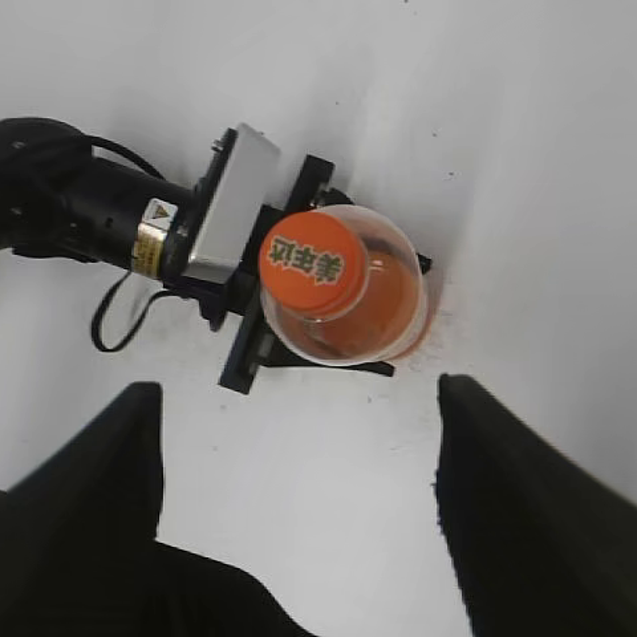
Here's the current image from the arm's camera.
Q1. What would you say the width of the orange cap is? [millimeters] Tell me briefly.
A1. 31mm

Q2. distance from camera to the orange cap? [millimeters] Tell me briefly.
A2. Estimated at 182mm.

